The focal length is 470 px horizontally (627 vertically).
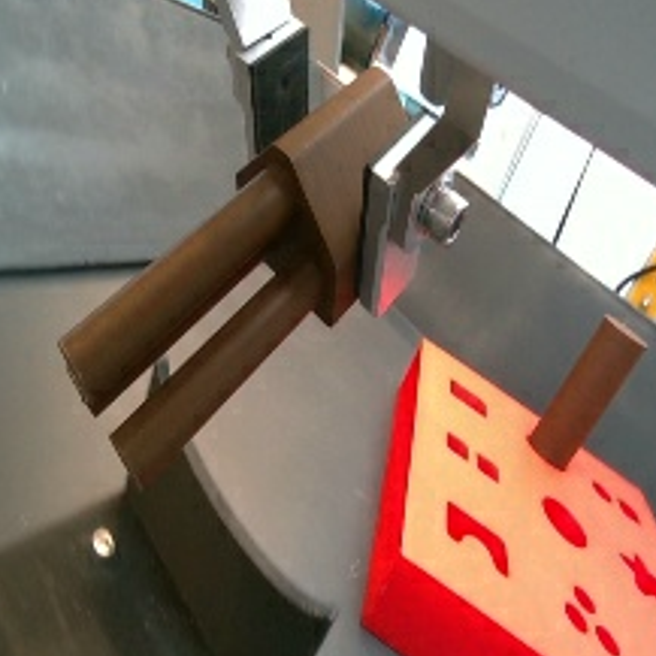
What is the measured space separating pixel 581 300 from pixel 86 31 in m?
0.523

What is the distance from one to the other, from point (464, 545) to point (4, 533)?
241 millimetres

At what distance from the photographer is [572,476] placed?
16.01 inches

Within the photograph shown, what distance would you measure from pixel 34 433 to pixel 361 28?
2.616 m

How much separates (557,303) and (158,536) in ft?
1.500

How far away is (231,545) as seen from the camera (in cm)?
20.2

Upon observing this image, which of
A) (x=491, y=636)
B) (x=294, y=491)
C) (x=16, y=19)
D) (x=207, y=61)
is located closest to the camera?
(x=491, y=636)

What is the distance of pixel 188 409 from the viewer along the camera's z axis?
0.340ft

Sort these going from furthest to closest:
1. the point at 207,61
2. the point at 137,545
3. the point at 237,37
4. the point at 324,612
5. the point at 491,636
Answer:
the point at 207,61, the point at 491,636, the point at 137,545, the point at 324,612, the point at 237,37

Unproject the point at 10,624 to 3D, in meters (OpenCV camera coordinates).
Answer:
(-0.129, 0.090, 0.186)

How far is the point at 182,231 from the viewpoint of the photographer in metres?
0.443

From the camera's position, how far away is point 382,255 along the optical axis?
118 millimetres

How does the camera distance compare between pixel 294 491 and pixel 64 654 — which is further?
pixel 294 491

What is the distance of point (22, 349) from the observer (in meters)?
0.288

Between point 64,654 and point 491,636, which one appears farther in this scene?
point 491,636

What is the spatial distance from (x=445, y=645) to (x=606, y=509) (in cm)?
20.9

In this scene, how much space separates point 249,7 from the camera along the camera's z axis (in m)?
0.122

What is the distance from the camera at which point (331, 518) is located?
0.319 meters

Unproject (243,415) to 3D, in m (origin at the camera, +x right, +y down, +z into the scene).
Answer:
(-0.062, 0.048, 0.346)

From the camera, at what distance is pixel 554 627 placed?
269 mm

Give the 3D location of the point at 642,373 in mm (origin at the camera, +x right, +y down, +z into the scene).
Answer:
(316, 34, 486)

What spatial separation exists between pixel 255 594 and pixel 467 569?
0.130m
